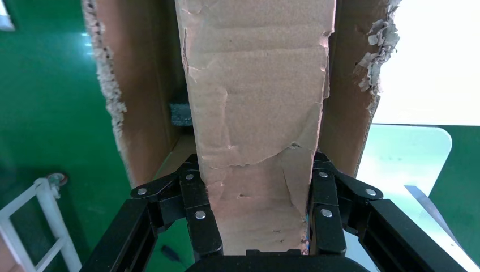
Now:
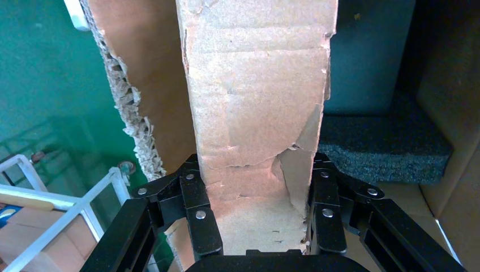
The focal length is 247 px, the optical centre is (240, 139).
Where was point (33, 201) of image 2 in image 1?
out of view
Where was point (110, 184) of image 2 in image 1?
[35, 197]
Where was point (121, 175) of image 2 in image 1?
[49, 187]
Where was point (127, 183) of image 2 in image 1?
[57, 196]
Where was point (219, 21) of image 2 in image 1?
moved
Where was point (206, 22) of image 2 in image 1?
moved
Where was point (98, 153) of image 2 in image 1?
[20, 166]
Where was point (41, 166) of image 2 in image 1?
out of view
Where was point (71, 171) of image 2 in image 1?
out of view
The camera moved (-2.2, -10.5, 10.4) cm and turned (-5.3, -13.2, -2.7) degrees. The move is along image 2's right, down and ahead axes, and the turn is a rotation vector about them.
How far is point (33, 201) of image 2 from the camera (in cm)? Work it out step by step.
Match in image 1: out of view, so can't triangulate
Estimated depth ~ 98.6 cm
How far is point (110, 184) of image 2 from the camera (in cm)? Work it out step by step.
Match in image 1: (35, 197)
Lens distortion: small
With the camera's turn undone = (35, 197) rotated by (5.3, 13.2, 2.7) degrees = (117, 160)
Parallax in y = 160 - 184 = -24 px
Pixels from centre = 160 - 139 = 21 px
Depth = (focal length * move down - pixels from centre * move ahead) / parallax = (247 * (-10.5) - 21 * 10.4) / (-24) = (-2593.5 - 218.4) / (-24) = -2811.9 / (-24) = 117.2 cm
